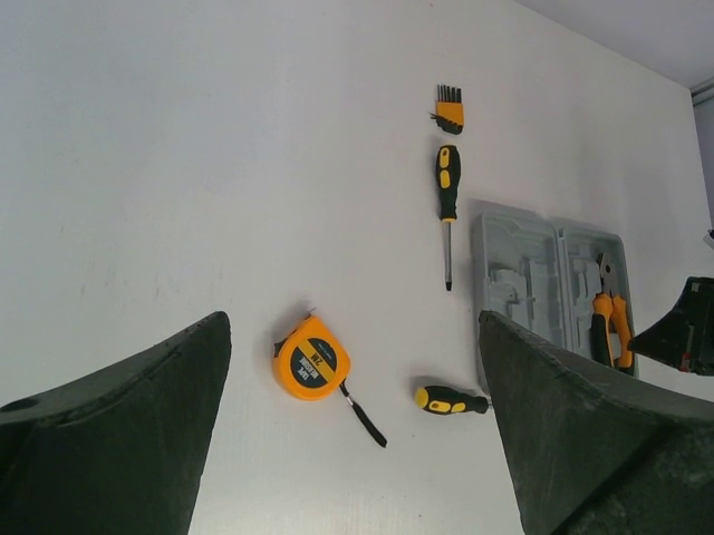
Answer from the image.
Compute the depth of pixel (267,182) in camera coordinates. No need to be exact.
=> Approximately 15 in
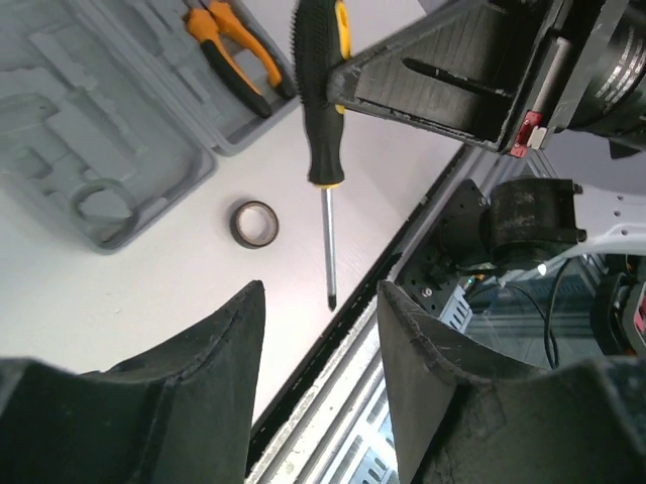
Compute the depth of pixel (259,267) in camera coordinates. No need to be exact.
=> Approximately 14 in
